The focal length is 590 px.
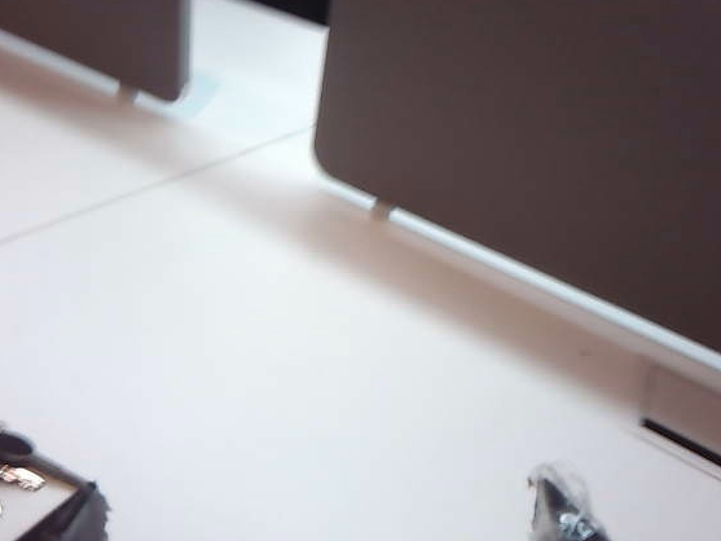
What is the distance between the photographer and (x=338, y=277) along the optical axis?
22.67 inches

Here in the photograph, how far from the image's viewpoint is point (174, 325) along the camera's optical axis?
0.473 metres

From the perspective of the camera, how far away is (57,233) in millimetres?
547

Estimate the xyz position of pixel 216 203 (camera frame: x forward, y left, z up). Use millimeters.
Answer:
(651, 158, 73)

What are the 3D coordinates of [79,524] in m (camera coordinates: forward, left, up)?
(0.085, 0.040, -0.036)

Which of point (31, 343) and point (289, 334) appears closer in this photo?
point (31, 343)

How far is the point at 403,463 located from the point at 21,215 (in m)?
0.421

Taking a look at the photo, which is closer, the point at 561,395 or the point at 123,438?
the point at 123,438

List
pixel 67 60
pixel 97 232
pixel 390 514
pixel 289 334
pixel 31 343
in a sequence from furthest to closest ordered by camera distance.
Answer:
pixel 67 60, pixel 97 232, pixel 289 334, pixel 31 343, pixel 390 514

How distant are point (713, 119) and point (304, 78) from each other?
786mm

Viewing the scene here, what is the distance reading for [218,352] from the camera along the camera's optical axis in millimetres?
457

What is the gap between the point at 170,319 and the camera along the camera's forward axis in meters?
0.479

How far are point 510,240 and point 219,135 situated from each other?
43.0cm

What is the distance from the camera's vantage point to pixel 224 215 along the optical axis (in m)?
0.633

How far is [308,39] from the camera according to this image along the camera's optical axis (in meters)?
1.380

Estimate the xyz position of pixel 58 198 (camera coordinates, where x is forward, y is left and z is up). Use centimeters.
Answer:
(59.6, 30.0, 7.2)

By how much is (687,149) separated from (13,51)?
3.094ft

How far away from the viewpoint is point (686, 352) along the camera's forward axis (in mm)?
586

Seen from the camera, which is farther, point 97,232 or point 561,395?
point 97,232

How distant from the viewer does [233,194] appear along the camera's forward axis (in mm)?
676

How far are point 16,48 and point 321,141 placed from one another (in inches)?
23.38

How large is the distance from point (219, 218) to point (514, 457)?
0.379 metres

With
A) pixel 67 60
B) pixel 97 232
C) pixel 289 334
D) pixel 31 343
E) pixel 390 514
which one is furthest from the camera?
pixel 67 60
